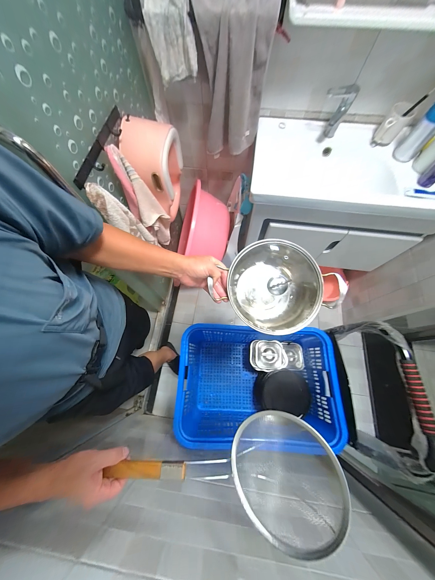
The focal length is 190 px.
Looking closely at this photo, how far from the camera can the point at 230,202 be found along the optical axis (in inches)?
45.54

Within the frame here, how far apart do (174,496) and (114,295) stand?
1.917 ft

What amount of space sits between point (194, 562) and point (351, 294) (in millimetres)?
1466

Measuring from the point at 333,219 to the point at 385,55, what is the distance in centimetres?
54.4

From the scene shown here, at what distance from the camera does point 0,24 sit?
333mm

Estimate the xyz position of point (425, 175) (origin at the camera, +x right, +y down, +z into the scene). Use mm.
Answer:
(792, -436, 708)

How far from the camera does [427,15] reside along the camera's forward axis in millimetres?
529

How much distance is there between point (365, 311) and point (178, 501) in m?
1.28

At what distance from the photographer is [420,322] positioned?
1025 millimetres

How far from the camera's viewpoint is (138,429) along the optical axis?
37.23 inches

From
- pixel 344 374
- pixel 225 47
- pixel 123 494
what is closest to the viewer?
pixel 123 494

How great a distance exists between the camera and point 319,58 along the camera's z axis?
26.46 inches

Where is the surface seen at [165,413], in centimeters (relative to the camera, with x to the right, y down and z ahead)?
(-32.4, 76.2, 114.7)

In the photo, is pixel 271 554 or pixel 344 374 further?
pixel 344 374

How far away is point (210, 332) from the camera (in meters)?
0.93

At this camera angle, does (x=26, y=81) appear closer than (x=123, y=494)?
Yes

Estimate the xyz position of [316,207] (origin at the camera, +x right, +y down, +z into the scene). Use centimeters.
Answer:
(37.9, -31.5, 70.7)

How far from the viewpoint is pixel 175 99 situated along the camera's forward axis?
0.81 meters

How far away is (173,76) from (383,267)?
1320mm

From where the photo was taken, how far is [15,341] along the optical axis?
19.0 centimetres

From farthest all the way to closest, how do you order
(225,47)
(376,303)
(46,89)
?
(376,303) → (225,47) → (46,89)

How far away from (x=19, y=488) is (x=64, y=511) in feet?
0.75

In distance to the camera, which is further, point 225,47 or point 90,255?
point 225,47
